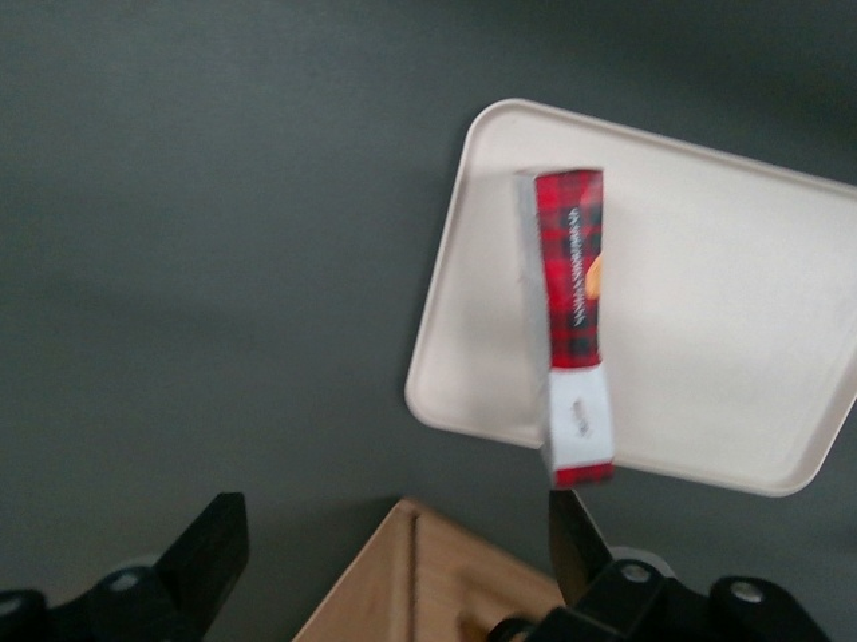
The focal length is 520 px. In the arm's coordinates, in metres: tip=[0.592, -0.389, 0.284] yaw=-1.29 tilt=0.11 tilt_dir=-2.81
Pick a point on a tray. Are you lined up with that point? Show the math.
Tray: pixel (749, 308)
Spot straight below the gripper: (413, 304)
Error right in the image ≈ 0.276 m
Error up in the image ≈ -0.008 m
Image right, in the arm's axes = (cos(yaw), sin(yaw)) = (cos(-1.29), sin(-1.29)) = (0.277, -0.961)
Image up, in the arm's axes = (-sin(yaw), cos(yaw)) = (0.961, 0.277)
Move = error right * image right + error up * image up = 0.276 * (0.277, -0.961) + (-0.008) * (0.961, 0.277) = (0.069, -0.267) m
Target = tip + move = (0.592, -0.389) + (0.069, -0.267) = (0.661, -0.656) m
Distance to move = sqrt(0.069^2 + (-0.267)^2) = 0.276 m
Lined up (within 0.02 m)? 0.276 >= 0.02, so no
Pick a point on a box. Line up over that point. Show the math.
Box: pixel (572, 321)
Spot straight below the gripper: (413, 304)
Error right in the image ≈ 0.097 m
Error up in the image ≈ 0.015 m, ignoring height (the point only appears below the landing spot because of the viewpoint)
Image right, in the arm's axes = (cos(yaw), sin(yaw)) = (cos(-1.29), sin(-1.29)) = (0.277, -0.961)
Image up, in the arm's axes = (-sin(yaw), cos(yaw)) = (0.961, 0.277)
Move = error right * image right + error up * image up = 0.097 * (0.277, -0.961) + 0.015 * (0.961, 0.277) = (0.041, -0.089) m
Target = tip + move = (0.592, -0.389) + (0.041, -0.089) = (0.633, -0.478) m
Distance to move = sqrt(0.041^2 + (-0.089)^2) = 0.098 m
Already lined up (within 0.02 m)? 0.098 >= 0.02, so no
